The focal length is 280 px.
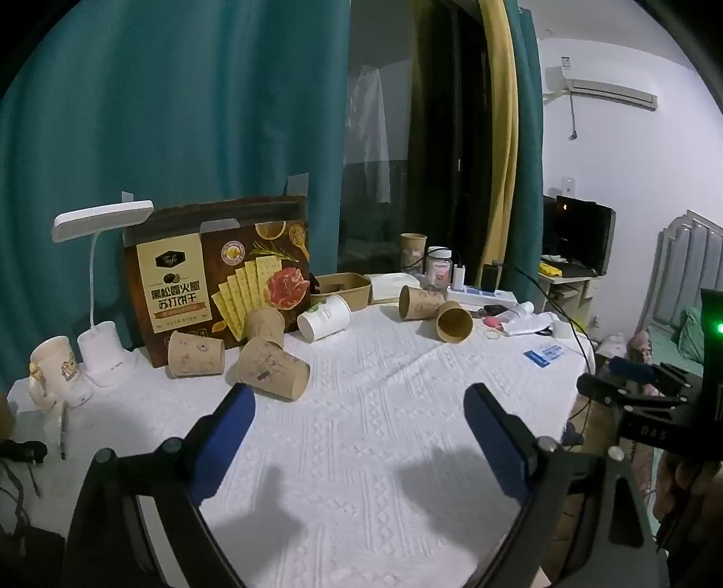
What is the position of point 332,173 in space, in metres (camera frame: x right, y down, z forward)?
(-0.057, -0.294, 0.551)

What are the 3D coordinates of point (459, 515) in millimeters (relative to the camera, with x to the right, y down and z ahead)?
(99, 203, 204)

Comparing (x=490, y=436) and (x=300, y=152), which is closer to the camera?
(x=490, y=436)

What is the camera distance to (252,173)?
20.44 inches

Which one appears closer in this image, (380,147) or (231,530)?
(231,530)

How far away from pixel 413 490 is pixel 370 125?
1.59 meters

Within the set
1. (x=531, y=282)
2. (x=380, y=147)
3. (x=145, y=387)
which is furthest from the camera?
(x=380, y=147)

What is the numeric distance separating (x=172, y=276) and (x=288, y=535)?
1.303 feet

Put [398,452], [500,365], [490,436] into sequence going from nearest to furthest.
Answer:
[490,436] → [398,452] → [500,365]

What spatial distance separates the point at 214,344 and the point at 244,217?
21.2cm

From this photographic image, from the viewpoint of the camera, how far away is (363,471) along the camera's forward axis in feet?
0.86

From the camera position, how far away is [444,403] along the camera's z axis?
362mm

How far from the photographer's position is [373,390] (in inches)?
15.37

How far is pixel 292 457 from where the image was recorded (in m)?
0.28

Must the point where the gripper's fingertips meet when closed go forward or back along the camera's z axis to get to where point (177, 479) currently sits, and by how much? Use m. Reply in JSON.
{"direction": "back", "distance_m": 0.080}

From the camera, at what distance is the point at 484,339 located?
521 mm

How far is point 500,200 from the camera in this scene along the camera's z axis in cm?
96.8

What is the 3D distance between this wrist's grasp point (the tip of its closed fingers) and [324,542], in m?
0.18

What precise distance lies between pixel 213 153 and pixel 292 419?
50.5 cm

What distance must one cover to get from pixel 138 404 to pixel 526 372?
2.094 ft

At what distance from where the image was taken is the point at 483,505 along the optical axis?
0.21 m

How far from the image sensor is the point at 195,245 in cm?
38.1

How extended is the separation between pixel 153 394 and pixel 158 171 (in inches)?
15.59

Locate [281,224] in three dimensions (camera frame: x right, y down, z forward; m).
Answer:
(-0.136, -0.148, 0.462)

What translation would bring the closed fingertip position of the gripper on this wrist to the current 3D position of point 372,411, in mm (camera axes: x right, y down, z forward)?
(19, 102, 222)

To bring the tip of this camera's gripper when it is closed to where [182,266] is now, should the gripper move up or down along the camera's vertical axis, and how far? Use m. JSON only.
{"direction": "up", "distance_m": 0.103}

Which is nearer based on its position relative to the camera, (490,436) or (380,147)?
(490,436)
